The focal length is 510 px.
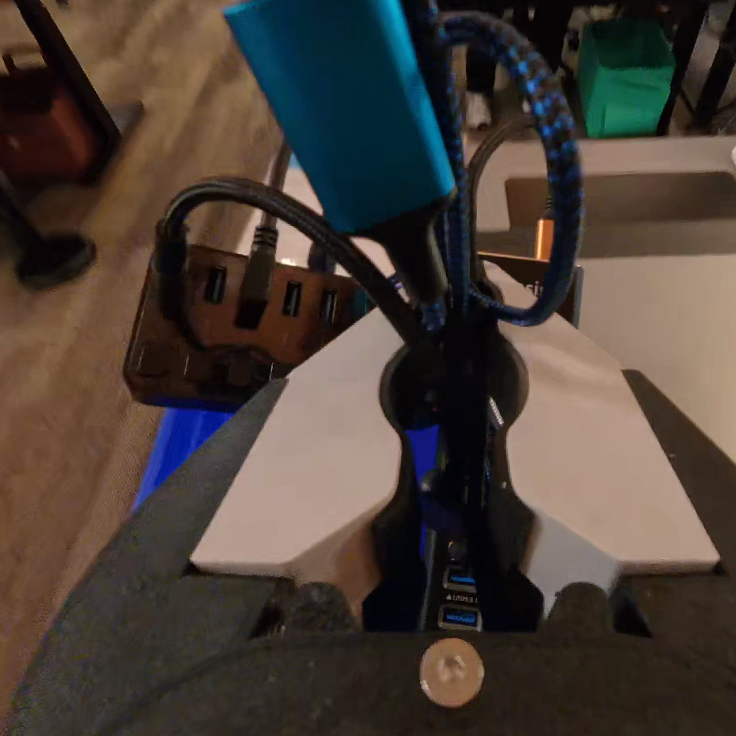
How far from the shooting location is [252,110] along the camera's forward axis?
2.347 meters

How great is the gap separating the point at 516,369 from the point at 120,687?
70 mm

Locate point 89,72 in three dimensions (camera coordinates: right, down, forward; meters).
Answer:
(-1.342, -1.481, 2.705)

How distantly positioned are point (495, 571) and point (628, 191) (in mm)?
510

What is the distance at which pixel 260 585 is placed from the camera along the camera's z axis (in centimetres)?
6.8

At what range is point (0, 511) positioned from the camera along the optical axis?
145.4cm

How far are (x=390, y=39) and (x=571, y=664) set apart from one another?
7.0cm

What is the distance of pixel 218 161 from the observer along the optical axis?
2162 millimetres

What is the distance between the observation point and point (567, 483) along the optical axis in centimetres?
7.2

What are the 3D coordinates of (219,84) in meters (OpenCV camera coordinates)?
(-0.678, -1.368, 2.511)

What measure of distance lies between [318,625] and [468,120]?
2261 mm

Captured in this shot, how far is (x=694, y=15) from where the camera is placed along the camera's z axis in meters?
1.548

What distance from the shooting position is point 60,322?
5.842 feet

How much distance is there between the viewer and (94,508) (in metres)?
1.417

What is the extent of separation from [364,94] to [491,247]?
454 mm

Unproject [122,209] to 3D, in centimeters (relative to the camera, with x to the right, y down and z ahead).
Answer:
(-88.3, -60.2, 205.5)

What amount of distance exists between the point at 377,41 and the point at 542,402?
5.9 centimetres

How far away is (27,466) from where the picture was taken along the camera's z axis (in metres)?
1.513
